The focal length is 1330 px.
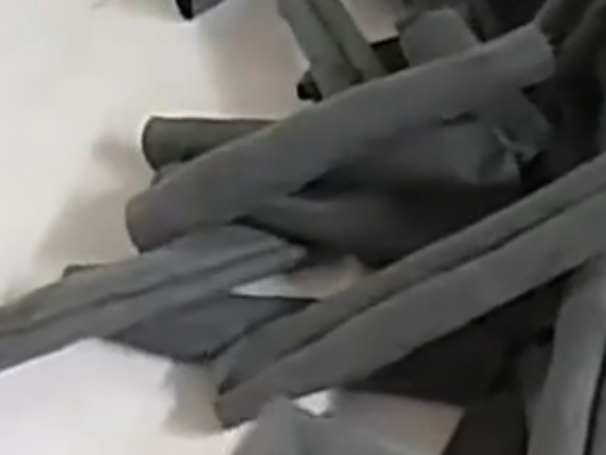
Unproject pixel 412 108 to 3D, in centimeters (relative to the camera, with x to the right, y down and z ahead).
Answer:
(4.4, -4.8, 54.5)

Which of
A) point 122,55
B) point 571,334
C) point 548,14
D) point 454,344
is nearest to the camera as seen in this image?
point 571,334

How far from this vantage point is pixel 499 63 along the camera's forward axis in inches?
20.99

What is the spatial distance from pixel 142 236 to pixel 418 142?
12.3 cm

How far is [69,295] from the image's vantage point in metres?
0.520

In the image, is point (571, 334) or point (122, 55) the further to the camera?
point (122, 55)

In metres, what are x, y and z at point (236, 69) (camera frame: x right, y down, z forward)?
(-0.035, -0.083, 0.697)

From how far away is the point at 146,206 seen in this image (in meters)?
0.562

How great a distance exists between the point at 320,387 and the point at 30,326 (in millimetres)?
113

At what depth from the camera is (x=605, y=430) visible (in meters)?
0.448

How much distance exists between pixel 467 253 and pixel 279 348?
0.080 m

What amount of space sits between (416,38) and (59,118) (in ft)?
0.614

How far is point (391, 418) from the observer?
523 millimetres

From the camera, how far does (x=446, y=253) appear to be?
0.511 m

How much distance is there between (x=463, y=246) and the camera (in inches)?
20.08

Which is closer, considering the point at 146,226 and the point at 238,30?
the point at 146,226

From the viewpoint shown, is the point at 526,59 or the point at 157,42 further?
the point at 157,42

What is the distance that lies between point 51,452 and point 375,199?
17.0cm

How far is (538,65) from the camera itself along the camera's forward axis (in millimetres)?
529

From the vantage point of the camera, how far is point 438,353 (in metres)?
0.523

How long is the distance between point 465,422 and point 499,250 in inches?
2.62

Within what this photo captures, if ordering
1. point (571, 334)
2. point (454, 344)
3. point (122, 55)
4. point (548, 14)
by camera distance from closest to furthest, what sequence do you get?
1. point (571, 334)
2. point (454, 344)
3. point (548, 14)
4. point (122, 55)

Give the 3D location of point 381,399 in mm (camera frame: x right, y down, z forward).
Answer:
(30, 67, 529)
